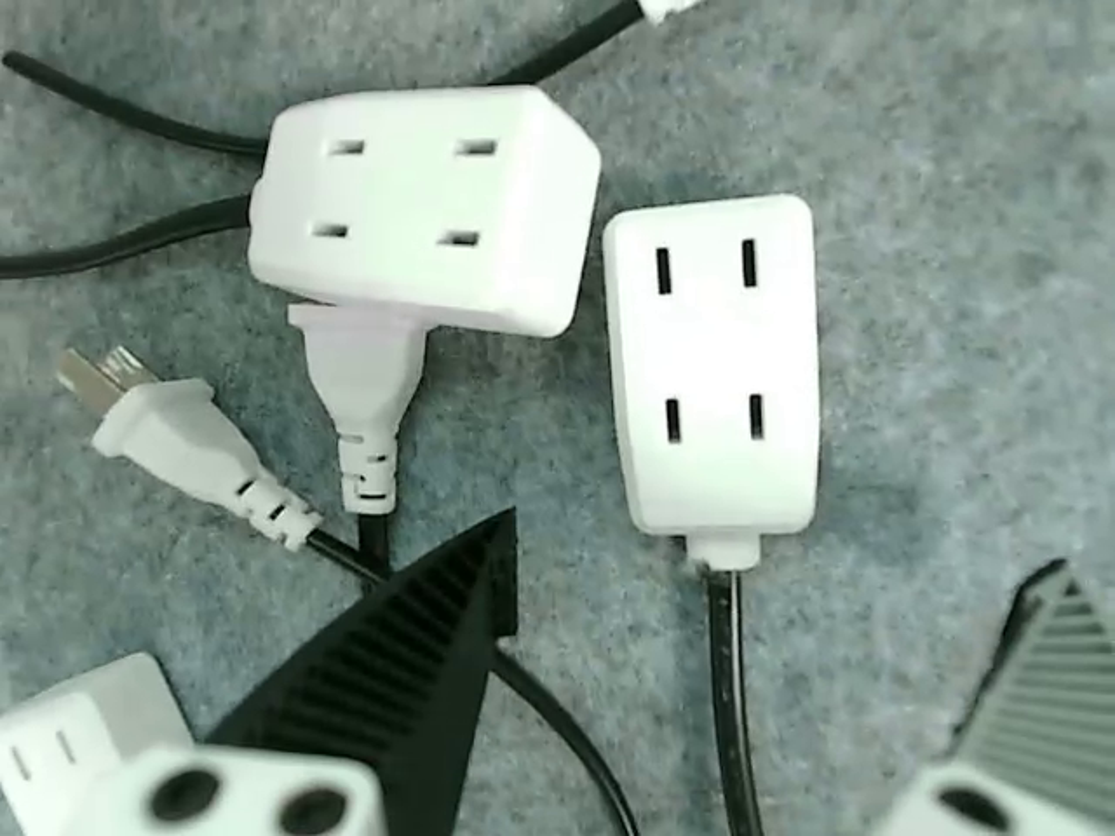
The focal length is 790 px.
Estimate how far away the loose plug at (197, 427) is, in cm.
14.4
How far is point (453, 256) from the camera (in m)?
0.11
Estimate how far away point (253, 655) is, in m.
0.15
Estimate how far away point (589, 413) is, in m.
0.13
